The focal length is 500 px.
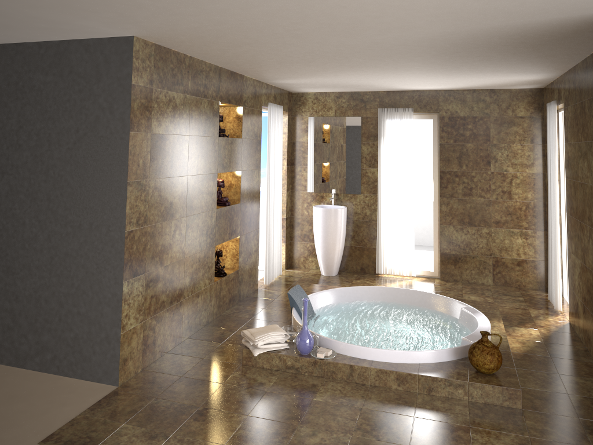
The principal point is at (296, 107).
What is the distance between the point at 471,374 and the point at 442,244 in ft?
10.2

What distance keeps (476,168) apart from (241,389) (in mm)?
4218

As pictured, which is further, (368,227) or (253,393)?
(368,227)

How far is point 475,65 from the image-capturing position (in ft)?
15.7

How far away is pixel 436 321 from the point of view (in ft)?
15.5

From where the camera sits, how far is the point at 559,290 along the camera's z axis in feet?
17.4

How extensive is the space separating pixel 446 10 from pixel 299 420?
8.72ft

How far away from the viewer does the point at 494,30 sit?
133 inches

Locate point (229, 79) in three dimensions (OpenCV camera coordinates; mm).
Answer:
(-707, -298, 5289)

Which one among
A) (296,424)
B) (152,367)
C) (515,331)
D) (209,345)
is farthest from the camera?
(515,331)

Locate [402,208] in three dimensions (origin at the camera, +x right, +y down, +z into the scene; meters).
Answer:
(1.42, 1.35, 6.70)

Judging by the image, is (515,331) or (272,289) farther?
(272,289)

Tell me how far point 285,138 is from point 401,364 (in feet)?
12.6

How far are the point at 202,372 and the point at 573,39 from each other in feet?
12.0

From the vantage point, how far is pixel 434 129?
680 cm

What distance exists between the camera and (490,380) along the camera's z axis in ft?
11.2

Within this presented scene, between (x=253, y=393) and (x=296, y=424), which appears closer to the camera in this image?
(x=296, y=424)

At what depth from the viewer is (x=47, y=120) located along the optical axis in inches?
153

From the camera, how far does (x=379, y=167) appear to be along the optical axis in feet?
22.4

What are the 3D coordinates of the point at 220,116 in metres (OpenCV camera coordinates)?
(-0.80, 0.09, 5.28)

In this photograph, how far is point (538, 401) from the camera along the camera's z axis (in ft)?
11.2

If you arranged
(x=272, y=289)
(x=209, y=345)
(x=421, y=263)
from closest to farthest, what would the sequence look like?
(x=209, y=345), (x=272, y=289), (x=421, y=263)

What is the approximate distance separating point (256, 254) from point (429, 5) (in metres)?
4.10
